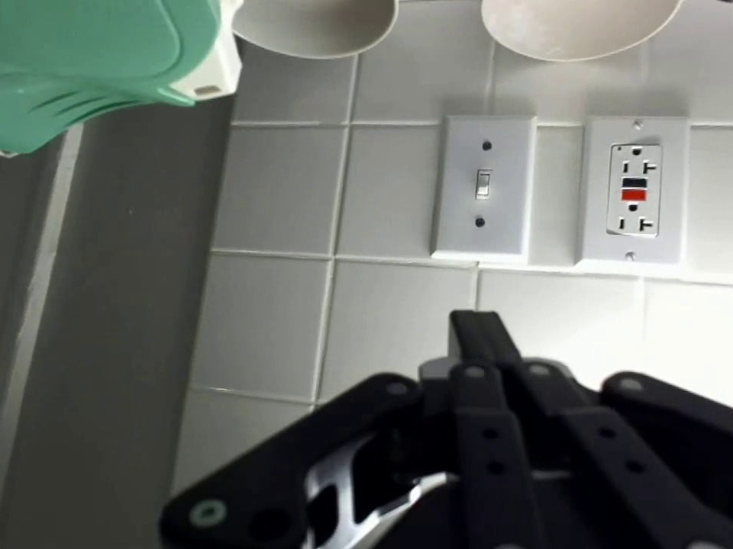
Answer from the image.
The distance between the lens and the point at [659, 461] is 89mm.
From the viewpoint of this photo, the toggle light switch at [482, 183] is 412mm away.
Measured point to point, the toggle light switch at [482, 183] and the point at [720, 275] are 169mm apart.
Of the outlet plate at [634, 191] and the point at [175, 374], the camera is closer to the outlet plate at [634, 191].
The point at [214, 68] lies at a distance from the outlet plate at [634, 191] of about 323mm.
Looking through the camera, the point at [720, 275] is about 366mm away.
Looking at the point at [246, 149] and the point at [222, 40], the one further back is the point at [246, 149].
